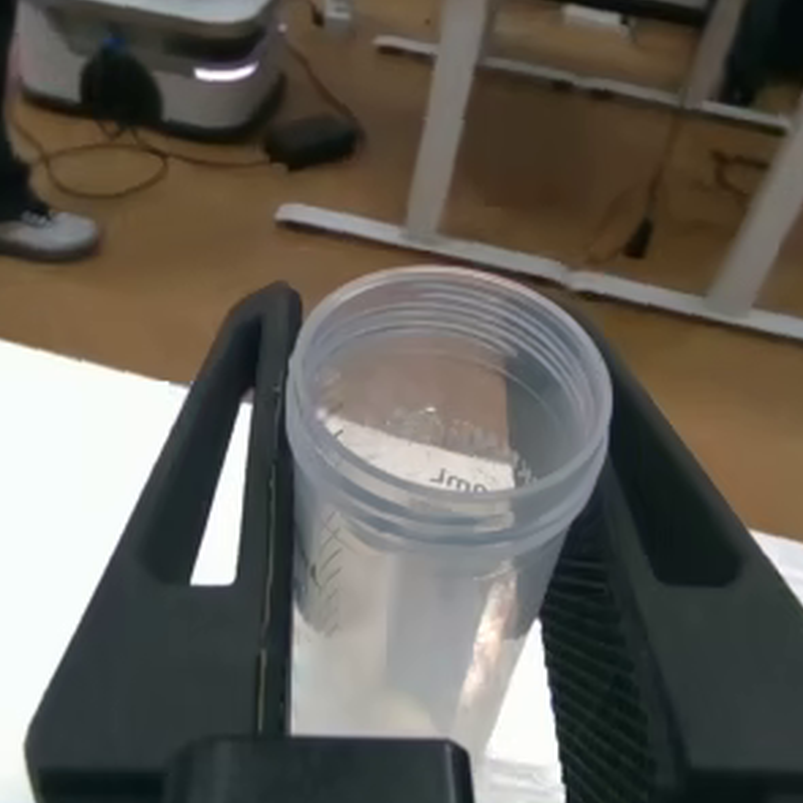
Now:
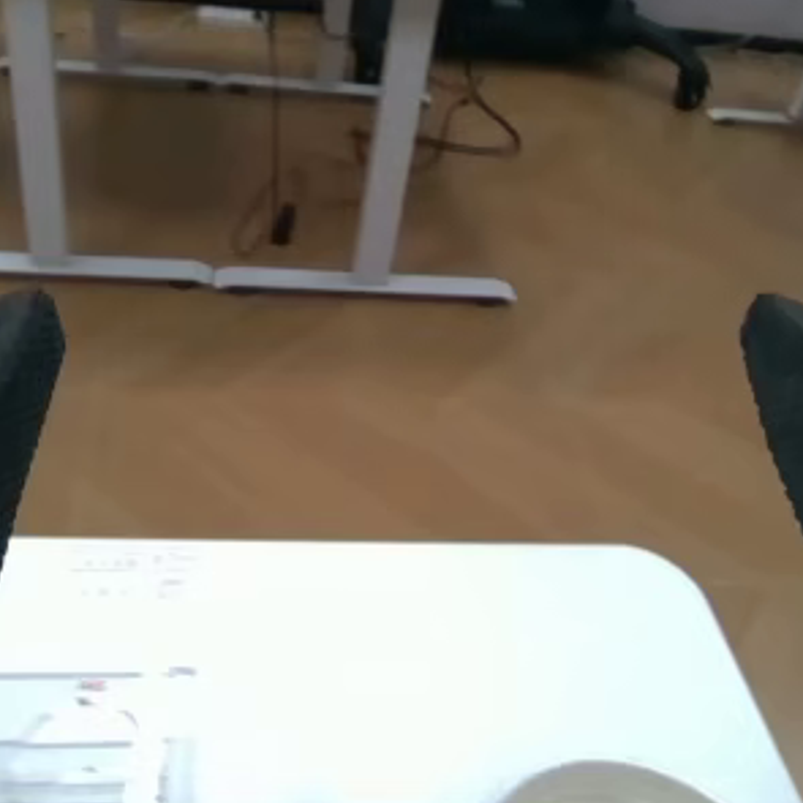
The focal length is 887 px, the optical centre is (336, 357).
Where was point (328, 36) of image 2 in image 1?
[705, 52]
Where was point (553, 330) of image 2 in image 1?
out of view
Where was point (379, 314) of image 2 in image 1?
[730, 346]
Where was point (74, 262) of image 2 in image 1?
[440, 242]
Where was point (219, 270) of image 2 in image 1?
[574, 273]
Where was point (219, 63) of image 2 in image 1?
[582, 66]
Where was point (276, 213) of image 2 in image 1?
[635, 227]
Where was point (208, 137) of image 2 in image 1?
[568, 139]
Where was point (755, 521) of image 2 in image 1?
out of view
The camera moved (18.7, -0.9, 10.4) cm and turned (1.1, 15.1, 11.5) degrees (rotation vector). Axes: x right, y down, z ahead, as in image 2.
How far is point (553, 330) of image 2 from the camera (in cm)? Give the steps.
Match in image 1: out of view, so can't triangulate
Depth ≈ 171.6 cm
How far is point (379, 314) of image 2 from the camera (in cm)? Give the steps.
Match in image 1: (730, 346)
Lens distortion: small
Corrected for the turn = (730, 346) rotated by (-1.1, -15.1, -11.5) degrees = (468, 313)
Shift in x = 468 - 379 = 89 px
Pixels from centre = 468 - 336 = 132 px
Depth = (focal length · move right - pixels from centre · move ahead) / shift = (887 · 18.7 - 132 · 10.4) / 89 = (16586.9 - 1372.8) / 89 = 15214.1 / 89 = 170.9 cm
